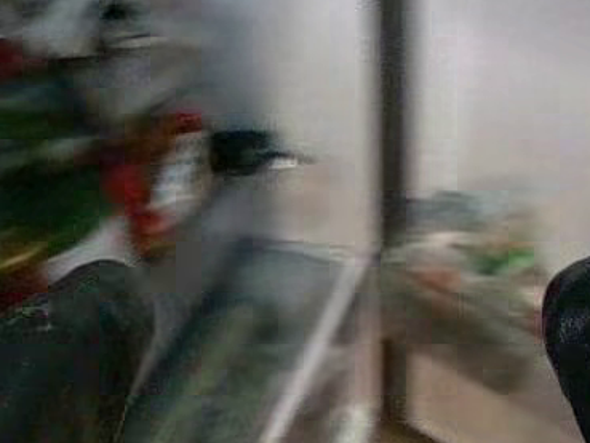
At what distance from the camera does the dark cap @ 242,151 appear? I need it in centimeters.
57.9 cm
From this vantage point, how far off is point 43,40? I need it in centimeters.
48.3 cm
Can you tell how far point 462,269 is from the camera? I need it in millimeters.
480 mm
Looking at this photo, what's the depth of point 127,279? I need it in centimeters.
9.6 cm
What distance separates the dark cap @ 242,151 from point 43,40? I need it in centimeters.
17.9 cm
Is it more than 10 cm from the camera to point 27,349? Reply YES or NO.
NO
